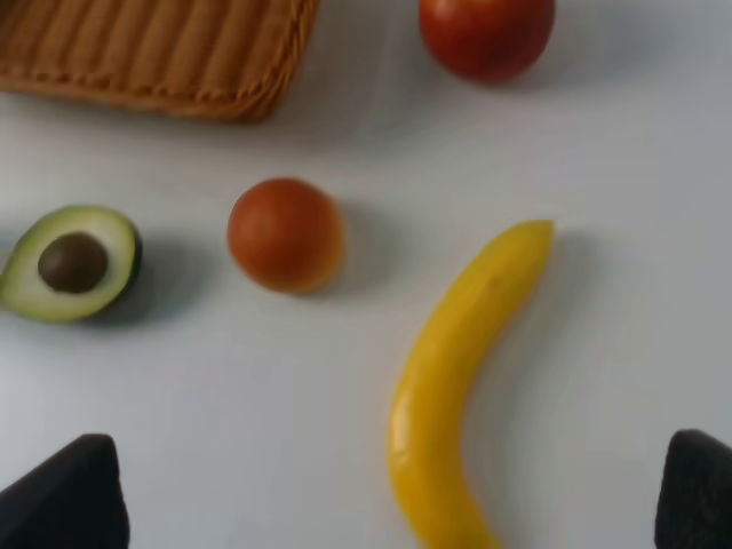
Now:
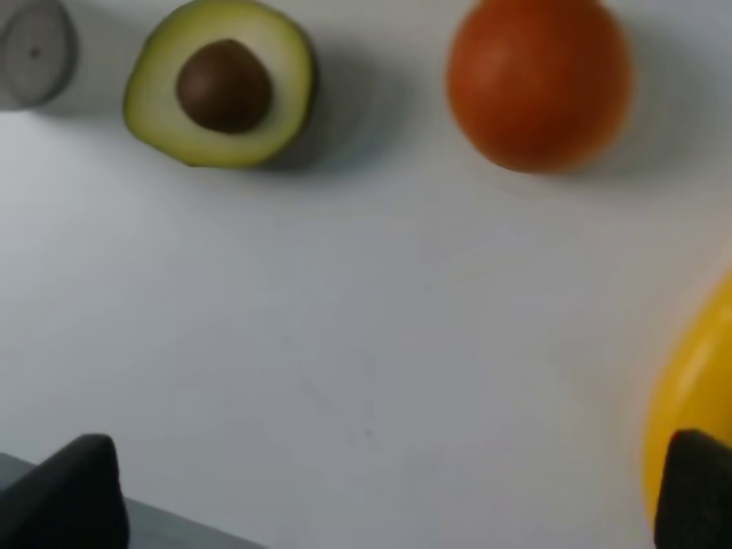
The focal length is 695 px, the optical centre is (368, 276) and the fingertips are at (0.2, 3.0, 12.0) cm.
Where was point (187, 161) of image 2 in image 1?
[44, 320]
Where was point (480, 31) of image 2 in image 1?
[243, 204]
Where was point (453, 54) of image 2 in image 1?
[230, 223]
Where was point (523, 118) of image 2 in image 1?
[272, 250]
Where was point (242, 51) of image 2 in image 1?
[86, 236]
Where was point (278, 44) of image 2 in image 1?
[112, 229]
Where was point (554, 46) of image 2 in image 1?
[285, 205]
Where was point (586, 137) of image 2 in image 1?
[316, 260]
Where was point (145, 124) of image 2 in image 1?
[15, 297]
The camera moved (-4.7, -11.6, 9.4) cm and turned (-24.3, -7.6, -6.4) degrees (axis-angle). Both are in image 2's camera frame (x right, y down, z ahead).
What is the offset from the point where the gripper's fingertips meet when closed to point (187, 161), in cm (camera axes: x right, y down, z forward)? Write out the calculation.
In image 1: (44, 320)
Lens distortion: small
Without the rotation = (44, 320) rotated by (24.3, 7.6, 6.4) degrees = (146, -14)
Shift in y = -14 - 161 = -175 px
Pixels from centre = -14 - 276 = -290 px
Depth = (focal length × move down - pixels from centre × move ahead) / shift = (695 × (-11.6) - (-290) × 9.4) / (-175) = (-8062 - (-2726)) / (-175) = -5336 / (-175) = 30.5 cm
Right of the camera = (x - centre x) × depth / focal length = (187 - 368) × 30.5 / 695 = -7.9 cm
Down from the camera = (y - centre y) × depth / focal length = (161 - 276) × 30.5 / 695 = -5.0 cm
From the fingertips = (right, down, depth) - fingertips = (-7.9, -5.0, 30.5) - (0.2, 3.0, 12.0) = (-8.1, -8.0, 18.5) cm
If I closed now, would that point be between the fingertips? no
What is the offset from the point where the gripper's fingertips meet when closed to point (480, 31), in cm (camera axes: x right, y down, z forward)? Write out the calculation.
In image 1: (243, 204)
Lens distortion: small
Without the rotation = (243, 204) rotated by (24.3, 7.6, 6.4) degrees = (354, -136)
Shift in y = -136 - 31 = -167 px
Pixels from centre = -136 - 276 = -412 px
Depth = (focal length × move down - pixels from centre × move ahead) / shift = (695 × (-11.6) - (-412) × 9.4) / (-167) = (-8062 - (-3872.8)) / (-167) = -4189.2 / (-167) = 25.1 cm
Right of the camera = (x - centre x) × depth / focal length = (480 - 368) × 25.1 / 695 = 4.0 cm
Down from the camera = (y - centre y) × depth / focal length = (31 - 276) × 25.1 / 695 = -8.8 cm
From the fingertips = (right, down, depth) - fingertips = (4.0, -8.8, 25.1) - (0.2, 3.0, 12.0) = (3.8, -11.8, 13.1) cm
If I closed now, would that point be between the fingertips? no
